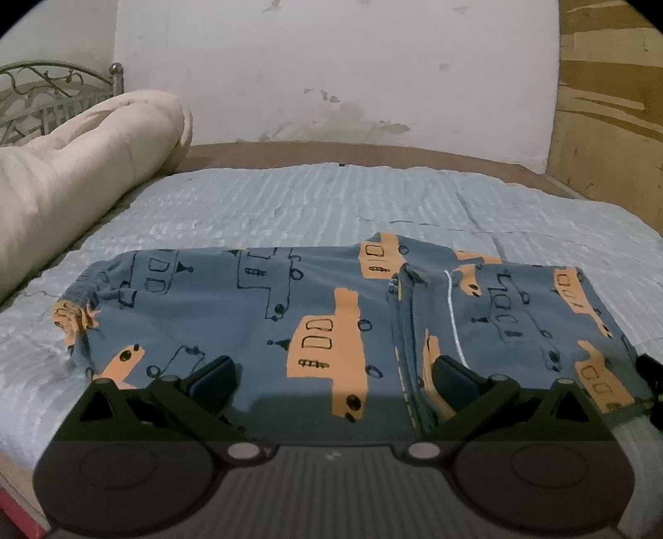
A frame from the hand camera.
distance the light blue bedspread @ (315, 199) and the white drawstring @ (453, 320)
296 mm
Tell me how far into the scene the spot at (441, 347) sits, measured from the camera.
171 mm
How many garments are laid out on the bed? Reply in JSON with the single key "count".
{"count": 1}
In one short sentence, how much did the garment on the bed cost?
The photo can't tell us its price.
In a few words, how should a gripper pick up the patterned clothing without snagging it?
Pinch a fabric fold gently, lift slowly.
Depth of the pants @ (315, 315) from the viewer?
198 mm
